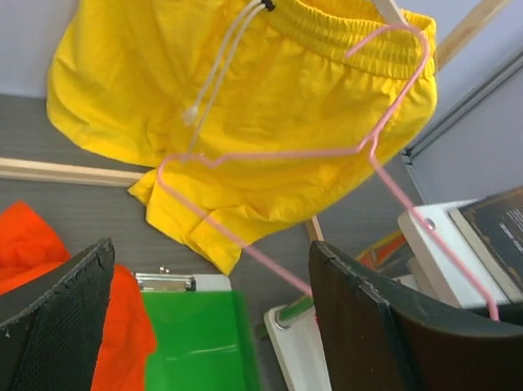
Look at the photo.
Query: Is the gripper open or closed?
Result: Open
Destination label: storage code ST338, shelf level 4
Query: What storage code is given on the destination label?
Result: ST338
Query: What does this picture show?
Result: A black two-fingered gripper is in front of yellow shorts with a pink hanger, with orange-red fabric, a green clipboard-like item and a dark book nearby.
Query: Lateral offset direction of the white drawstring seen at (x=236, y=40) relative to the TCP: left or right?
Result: Right for the white drawstring seen at (x=236, y=40).
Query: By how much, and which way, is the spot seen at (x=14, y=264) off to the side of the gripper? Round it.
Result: Best guess: 10 inches to the left.
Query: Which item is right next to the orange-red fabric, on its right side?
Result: A green item with a metal clip is next to the orange-red fabric.
